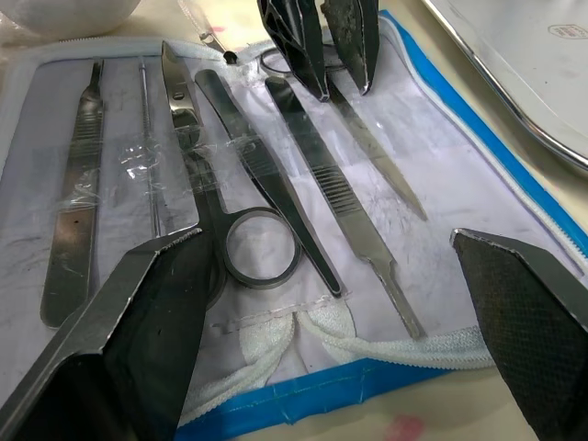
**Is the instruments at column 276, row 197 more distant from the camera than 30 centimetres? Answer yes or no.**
No

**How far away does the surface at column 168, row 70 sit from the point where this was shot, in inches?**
Roughly 6.2 inches

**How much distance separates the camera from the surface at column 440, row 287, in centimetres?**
Roughly 10.1 centimetres

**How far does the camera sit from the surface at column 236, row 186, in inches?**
Roughly 4.8 inches

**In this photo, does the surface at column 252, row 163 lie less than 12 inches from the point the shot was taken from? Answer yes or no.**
Yes

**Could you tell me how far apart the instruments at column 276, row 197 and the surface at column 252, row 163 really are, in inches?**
Roughly 0.7 inches

